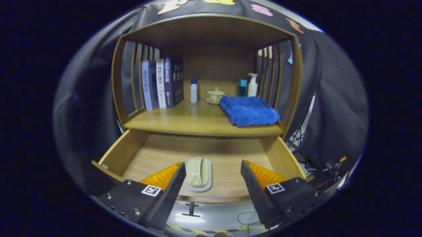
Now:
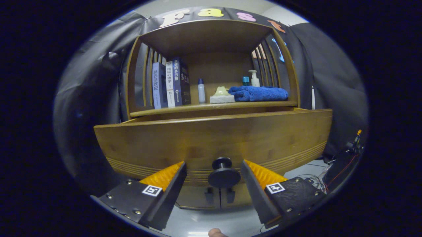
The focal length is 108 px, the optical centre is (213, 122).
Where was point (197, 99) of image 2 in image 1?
[189, 99]
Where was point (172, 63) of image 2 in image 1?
[164, 61]
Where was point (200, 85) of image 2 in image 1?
[193, 86]
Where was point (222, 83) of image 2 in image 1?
[217, 81]
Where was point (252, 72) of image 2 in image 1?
[251, 76]
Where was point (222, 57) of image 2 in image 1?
[223, 51]
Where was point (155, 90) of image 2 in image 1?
[145, 92]
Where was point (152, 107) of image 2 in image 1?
[144, 109]
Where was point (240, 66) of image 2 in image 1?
[241, 64]
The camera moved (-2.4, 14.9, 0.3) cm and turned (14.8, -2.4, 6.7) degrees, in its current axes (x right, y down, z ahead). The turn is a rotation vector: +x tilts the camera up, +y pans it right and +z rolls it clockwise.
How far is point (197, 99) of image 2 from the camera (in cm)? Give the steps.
Same point in image 1: (189, 99)
Lens distortion: too large to triangulate
Depth ≈ 58.6 cm
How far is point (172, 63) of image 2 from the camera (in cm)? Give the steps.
Same point in image 1: (164, 61)
Lens distortion: too large to triangulate
Depth ≈ 39.7 cm
